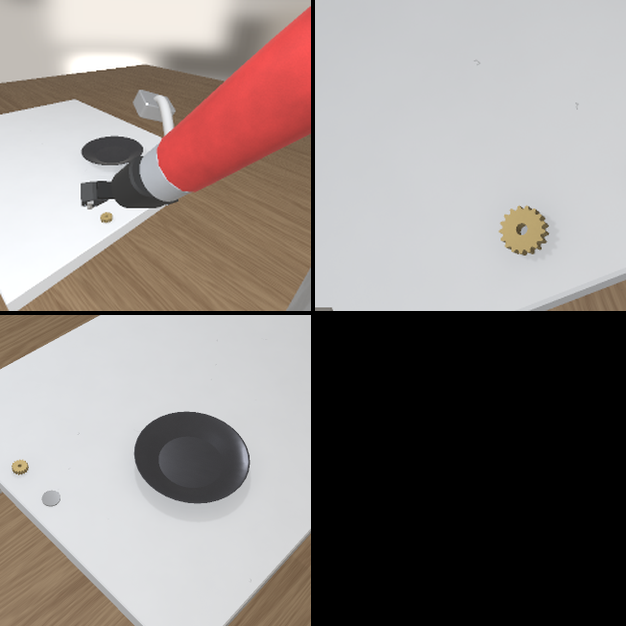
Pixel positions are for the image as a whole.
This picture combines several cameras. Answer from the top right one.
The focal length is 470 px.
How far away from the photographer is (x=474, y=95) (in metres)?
0.261

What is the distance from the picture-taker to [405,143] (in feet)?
0.885

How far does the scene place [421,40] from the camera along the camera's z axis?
11.39 inches

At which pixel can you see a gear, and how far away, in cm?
(518, 224), 22.0 cm

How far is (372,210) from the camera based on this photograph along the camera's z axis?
26.5cm

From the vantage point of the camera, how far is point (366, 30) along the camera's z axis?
12.22 inches

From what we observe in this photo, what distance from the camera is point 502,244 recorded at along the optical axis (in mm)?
228
